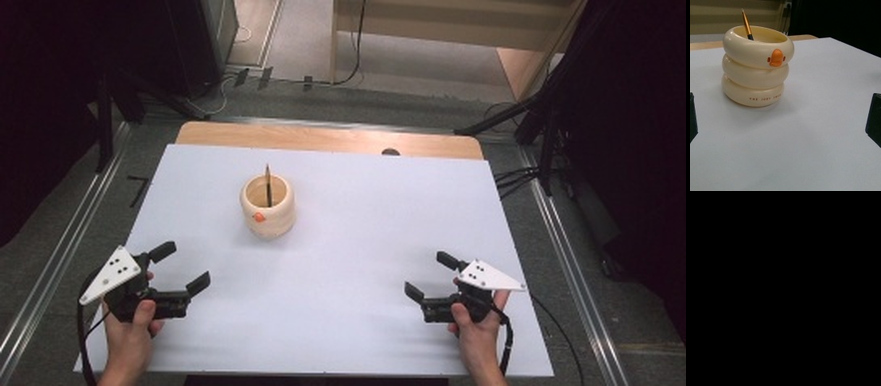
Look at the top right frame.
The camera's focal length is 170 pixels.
- the holder at (757, 65) - width: 94 mm
- the holder at (757, 65) z-depth: 219 mm
